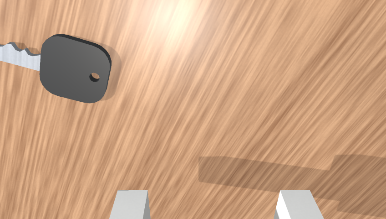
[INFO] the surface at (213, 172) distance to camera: 14.4 cm
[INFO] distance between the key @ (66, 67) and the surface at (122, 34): 2.5 cm
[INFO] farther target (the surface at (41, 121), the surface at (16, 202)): The surface at (16, 202)
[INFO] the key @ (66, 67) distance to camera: 10.8 cm
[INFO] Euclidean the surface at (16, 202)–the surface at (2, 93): 6.9 cm
